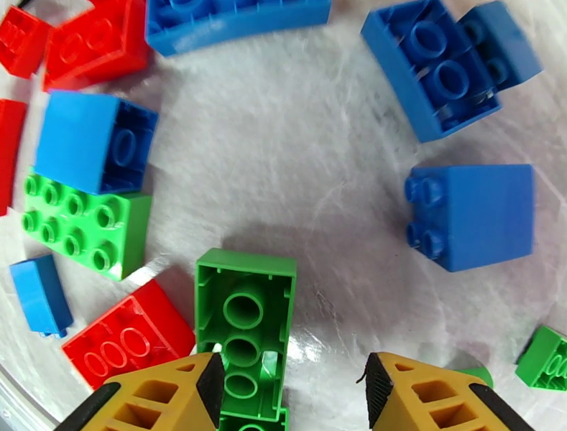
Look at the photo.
closest to cam between the spot at (168, 385) and the spot at (223, 299)? -> the spot at (168, 385)
